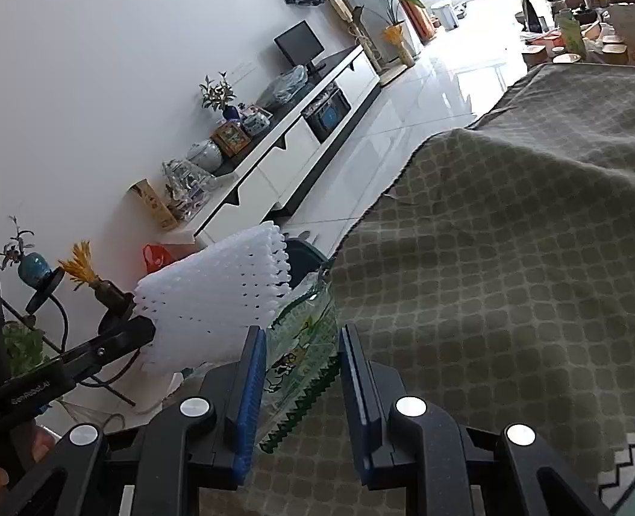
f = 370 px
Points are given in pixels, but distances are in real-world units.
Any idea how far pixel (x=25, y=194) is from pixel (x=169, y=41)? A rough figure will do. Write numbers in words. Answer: One hundred sixteen centimetres
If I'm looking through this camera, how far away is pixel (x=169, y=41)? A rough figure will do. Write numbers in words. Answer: One hundred seventy-three centimetres
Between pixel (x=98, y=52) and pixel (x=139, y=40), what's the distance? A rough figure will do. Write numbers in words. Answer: Twenty-six centimetres
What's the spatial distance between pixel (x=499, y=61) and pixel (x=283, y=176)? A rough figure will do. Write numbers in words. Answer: One hundred sixty-seven centimetres
